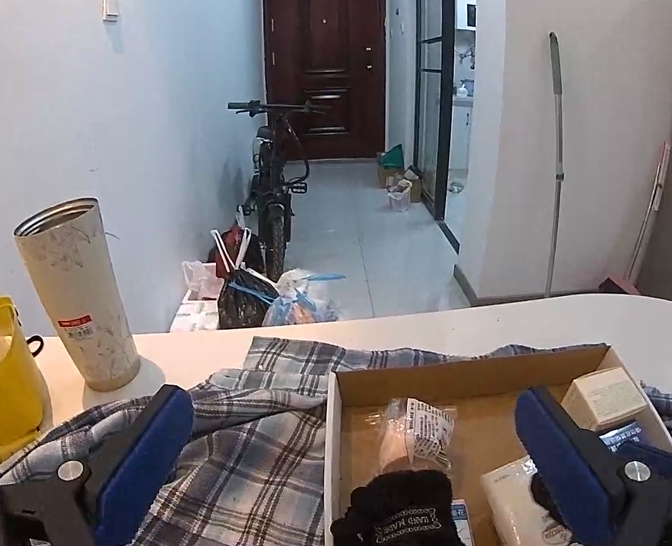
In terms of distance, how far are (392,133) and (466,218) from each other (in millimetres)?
2194

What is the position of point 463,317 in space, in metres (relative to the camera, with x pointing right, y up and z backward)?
(0.139, -0.048, -0.403)

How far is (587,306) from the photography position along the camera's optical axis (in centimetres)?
40.6

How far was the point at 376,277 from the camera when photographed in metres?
1.936

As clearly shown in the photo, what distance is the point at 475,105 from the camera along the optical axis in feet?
4.705

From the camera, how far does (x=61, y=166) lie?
72.7cm

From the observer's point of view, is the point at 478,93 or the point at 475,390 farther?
the point at 478,93

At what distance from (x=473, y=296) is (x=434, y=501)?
157.7 cm

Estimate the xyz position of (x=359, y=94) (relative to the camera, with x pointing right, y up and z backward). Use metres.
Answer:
(0.222, 1.820, -3.644)

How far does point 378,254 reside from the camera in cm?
214.7

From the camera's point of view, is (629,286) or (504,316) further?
(629,286)

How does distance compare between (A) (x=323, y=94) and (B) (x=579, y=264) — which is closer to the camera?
(B) (x=579, y=264)

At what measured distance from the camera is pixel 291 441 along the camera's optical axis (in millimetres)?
262

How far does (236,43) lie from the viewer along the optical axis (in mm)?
2319

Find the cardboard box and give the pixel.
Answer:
(334, 512)

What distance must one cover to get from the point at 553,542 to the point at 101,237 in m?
0.377

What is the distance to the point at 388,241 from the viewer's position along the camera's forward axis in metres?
2.285

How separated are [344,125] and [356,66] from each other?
0.632m
